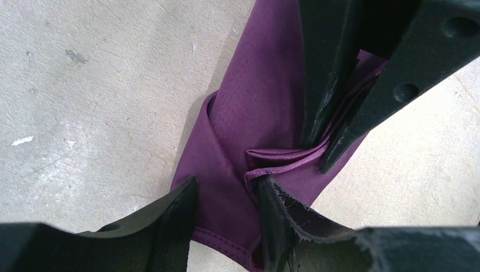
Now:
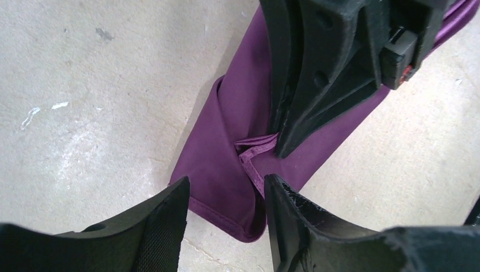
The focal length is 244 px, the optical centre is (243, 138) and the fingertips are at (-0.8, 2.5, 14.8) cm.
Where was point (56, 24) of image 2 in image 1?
[16, 46]
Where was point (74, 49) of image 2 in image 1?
[39, 74]
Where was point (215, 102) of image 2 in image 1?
[206, 122]
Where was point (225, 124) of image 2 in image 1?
[221, 144]
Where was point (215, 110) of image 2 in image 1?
[207, 131]
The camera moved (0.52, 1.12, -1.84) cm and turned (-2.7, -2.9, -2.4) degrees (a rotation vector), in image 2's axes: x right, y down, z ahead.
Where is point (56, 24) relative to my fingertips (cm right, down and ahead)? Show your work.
Match in image 1: (16, 46)
Lens distortion: small
Without the rotation = (16, 46) rotated by (2.7, 2.9, 2.4) degrees = (38, 28)
Parallax in x = 38 - 56 = -18 px
Pixels from centre = 38 - 243 = -205 px
Depth = (focal length × move right - pixels from centre × move ahead) / parallax = (244 × 0.52 - (-205) × (-1.84)) / (-18) = (126.88 - 377.2) / (-18) = -250.32 / (-18) = 13.9 cm
Right of the camera ≈ -10.8 cm
Down from the camera ≈ -6.6 cm
From the fingertips = (right, down, depth) - fingertips = (-10.8, -6.6, 13.9) - (-0.8, 2.5, 14.8) = (-10.0, -9.1, -0.9) cm
Between the fingers? no
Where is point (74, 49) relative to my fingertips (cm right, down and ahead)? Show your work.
Match in image 1: (39, 74)
Lens distortion: small
Without the rotation = (39, 74) rotated by (2.7, 2.9, 2.4) degrees = (59, 56)
Parallax in x = 59 - 74 = -15 px
Pixels from centre = 59 - 243 = -184 px
Depth = (focal length × move right - pixels from centre × move ahead) / parallax = (244 × 0.52 - (-184) × (-1.84)) / (-15) = (126.88 - 338.56) / (-15) = -211.68 / (-15) = 14.1 cm
Right of the camera = (x - centre x) × depth / focal length = (74 - 243) × 14.1 / 244 = -9.8 cm
Down from the camera = (y - centre y) × depth / focal length = (49 - 138) × 14.1 / 244 = -5.1 cm
From the fingertips = (right, down, depth) - fingertips = (-9.8, -5.1, 14.1) - (-0.8, 2.5, 14.8) = (-9.0, -7.6, -0.7) cm
Between the fingers? no
